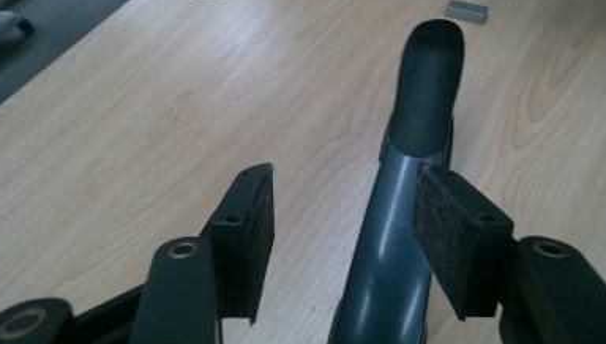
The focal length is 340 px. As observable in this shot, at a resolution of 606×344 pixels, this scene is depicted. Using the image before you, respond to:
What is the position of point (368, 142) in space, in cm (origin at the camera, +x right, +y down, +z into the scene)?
(5.3, -2.4, 27.6)

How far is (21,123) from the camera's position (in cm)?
36.0

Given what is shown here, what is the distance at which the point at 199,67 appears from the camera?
0.35 m

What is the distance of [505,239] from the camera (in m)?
0.07

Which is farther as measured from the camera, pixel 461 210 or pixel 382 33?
pixel 382 33

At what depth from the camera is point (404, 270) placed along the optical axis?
158 mm

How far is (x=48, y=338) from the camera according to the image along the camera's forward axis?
0.163 ft

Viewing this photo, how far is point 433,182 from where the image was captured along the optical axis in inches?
3.57

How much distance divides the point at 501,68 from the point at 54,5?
197.1 cm

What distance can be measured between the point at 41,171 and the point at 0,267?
8.9 centimetres

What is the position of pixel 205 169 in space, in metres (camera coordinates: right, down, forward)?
(-0.082, -0.002, 0.293)

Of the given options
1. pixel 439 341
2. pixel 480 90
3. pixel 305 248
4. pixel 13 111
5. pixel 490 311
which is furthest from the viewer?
pixel 13 111

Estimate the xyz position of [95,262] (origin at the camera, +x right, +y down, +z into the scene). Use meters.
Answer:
(-0.163, 0.071, 0.271)

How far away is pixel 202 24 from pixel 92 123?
158 mm

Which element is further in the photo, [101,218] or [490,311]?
[101,218]

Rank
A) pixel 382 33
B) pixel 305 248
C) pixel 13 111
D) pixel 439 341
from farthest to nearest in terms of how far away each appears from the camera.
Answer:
pixel 13 111
pixel 382 33
pixel 305 248
pixel 439 341

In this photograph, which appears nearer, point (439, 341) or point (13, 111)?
point (439, 341)

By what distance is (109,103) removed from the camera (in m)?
0.35

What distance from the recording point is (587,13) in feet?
0.96

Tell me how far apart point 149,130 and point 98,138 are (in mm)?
52

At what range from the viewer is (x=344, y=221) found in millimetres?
250

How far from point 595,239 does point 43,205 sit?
427 mm

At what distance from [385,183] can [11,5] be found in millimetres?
2188
